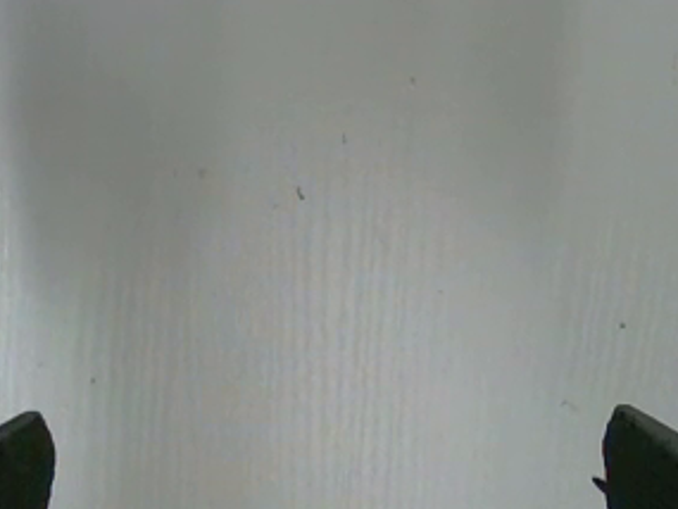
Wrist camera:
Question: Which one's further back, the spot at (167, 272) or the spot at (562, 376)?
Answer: The spot at (562, 376)

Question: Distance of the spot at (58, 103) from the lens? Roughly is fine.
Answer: ~25 centimeters

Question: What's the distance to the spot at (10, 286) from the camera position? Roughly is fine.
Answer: ~25 centimeters

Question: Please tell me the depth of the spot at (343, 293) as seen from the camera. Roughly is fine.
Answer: ~28 centimeters

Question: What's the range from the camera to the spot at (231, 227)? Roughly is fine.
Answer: ~26 centimeters

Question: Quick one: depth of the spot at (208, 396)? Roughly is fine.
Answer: ~27 centimeters

